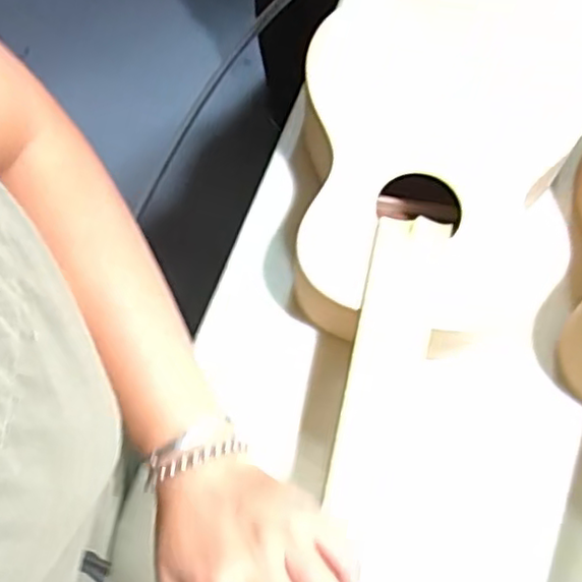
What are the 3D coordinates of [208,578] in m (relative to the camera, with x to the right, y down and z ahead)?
(-0.038, 0.132, 0.308)

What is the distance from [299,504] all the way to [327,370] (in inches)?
6.50

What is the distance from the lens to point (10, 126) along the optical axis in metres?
0.309

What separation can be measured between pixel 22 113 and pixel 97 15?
1823 millimetres

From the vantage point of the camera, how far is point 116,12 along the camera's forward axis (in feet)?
6.308

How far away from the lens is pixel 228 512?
12.73 inches

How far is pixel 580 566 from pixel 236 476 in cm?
24.6

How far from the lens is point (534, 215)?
55.7 cm

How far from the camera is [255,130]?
1613 millimetres

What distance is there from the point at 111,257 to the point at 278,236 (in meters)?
0.202

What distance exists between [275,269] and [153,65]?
152.2 centimetres

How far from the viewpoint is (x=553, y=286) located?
20.98 inches

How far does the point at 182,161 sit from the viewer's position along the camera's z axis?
1.807 m

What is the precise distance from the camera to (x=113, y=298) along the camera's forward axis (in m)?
0.350

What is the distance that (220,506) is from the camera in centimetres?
32.5

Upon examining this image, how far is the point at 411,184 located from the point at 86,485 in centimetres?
33.7

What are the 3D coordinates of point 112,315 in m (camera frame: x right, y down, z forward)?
(-0.092, 0.013, 0.349)

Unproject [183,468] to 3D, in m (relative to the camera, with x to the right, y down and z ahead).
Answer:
(-0.055, 0.090, 0.342)
